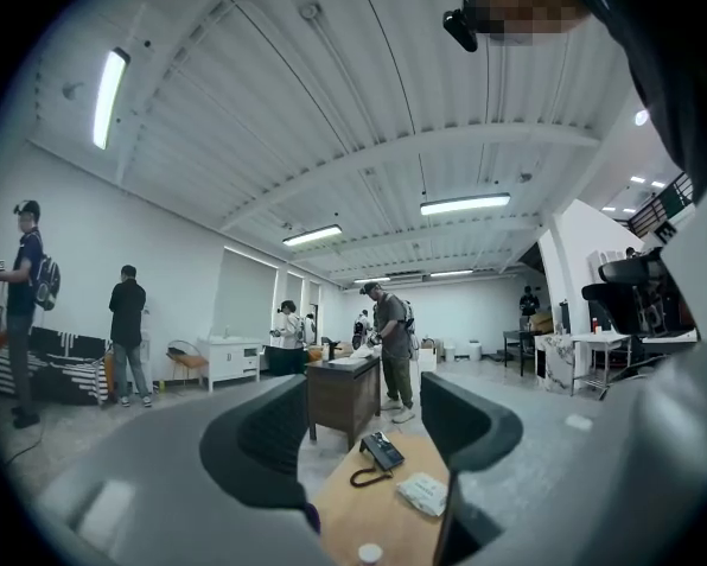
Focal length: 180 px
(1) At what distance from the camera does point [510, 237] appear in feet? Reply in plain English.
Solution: It's about 10ft away.
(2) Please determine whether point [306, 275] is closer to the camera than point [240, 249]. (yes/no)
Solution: no
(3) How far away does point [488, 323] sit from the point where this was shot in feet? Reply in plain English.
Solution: Looks like 14ft.
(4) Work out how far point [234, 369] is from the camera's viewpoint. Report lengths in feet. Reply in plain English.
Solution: It's 8ft away.
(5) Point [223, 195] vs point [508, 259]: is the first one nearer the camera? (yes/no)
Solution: yes
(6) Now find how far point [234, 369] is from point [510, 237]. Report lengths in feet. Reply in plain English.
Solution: About 19ft apart.
